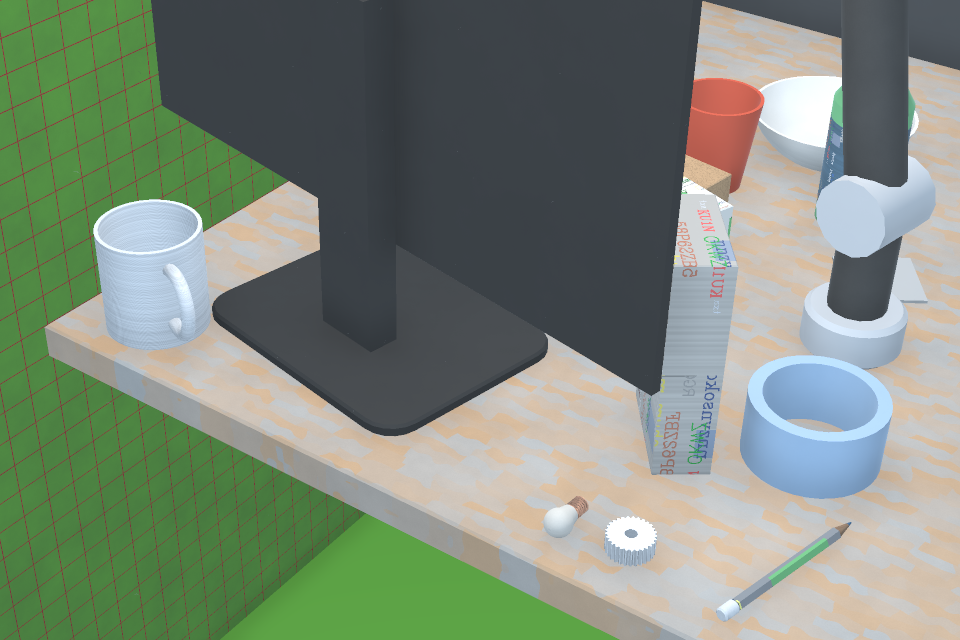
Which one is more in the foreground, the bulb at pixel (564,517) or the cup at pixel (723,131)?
the bulb
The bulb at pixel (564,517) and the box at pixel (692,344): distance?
Roughly 0.13 m in a straight line.
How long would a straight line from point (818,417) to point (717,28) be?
My estimate is 0.68 m.
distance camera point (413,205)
I'd say 1.06 m.
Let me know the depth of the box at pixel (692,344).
Somewhere near 0.97 m.
